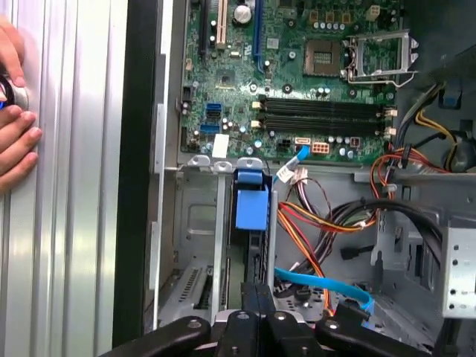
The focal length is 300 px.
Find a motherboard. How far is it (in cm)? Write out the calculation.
Pixel: (281, 74)
Edge pixels: (184, 73), (390, 82)
Size in pixels = √((390 − 184)² + (82 − 73)²) = 206 px
True size ≈ 23.1 cm
Depth = focal length × true size / size in pixels = 300 × 23.1 / 206 = 33.6 cm
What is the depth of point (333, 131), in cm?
33.2
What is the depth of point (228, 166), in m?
0.198
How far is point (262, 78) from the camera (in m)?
0.336
